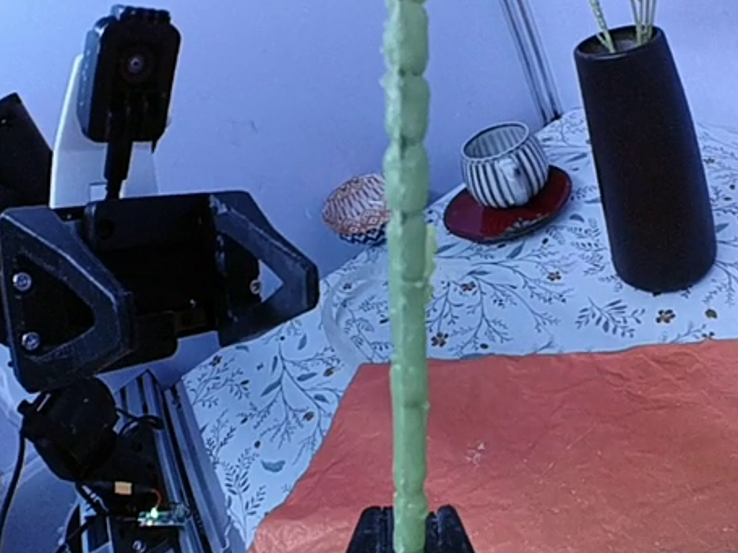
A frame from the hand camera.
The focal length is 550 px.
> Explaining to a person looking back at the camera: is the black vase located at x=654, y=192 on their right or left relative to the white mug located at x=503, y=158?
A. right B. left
B
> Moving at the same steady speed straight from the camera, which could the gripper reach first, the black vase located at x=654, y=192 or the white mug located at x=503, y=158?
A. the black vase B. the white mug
A
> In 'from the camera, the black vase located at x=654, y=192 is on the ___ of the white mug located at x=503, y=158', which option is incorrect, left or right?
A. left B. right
A
